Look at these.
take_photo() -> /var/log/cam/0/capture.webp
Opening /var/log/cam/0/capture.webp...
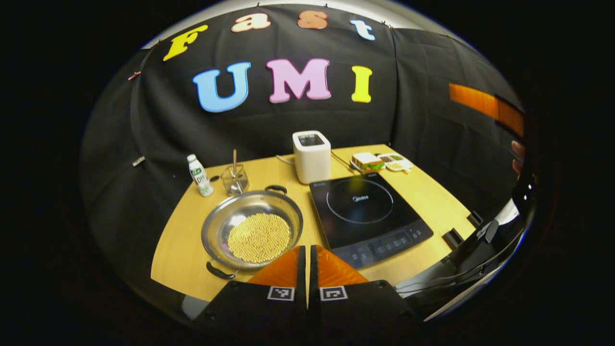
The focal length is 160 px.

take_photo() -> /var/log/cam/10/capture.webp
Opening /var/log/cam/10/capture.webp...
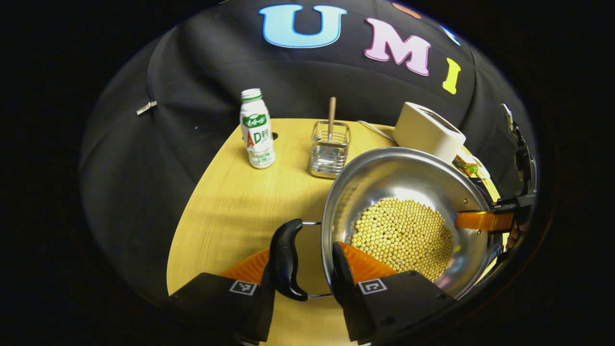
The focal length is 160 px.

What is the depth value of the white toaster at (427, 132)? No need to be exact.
12 inches
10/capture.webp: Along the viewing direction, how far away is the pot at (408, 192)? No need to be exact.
9 inches
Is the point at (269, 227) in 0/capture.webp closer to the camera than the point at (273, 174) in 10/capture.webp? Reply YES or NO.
NO
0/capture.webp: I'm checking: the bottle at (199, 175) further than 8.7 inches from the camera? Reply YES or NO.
YES
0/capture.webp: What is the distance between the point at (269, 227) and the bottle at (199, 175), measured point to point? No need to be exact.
15 inches
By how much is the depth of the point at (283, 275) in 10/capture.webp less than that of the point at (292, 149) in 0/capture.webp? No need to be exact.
34 inches
